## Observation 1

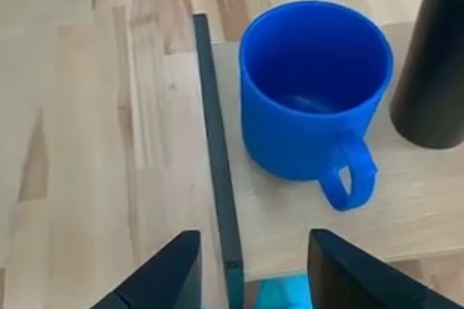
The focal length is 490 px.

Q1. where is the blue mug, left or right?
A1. right

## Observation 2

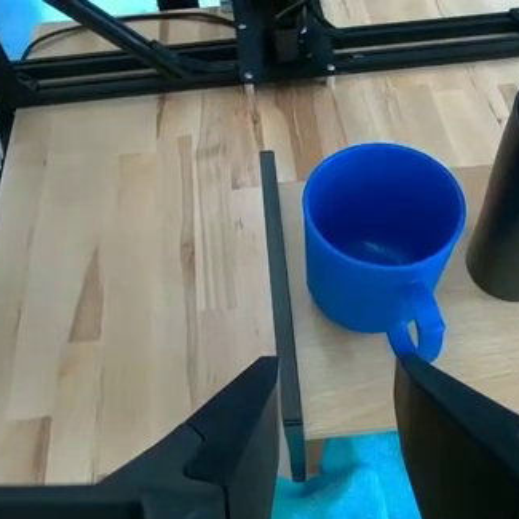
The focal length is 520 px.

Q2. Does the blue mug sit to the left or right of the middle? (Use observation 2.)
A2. right

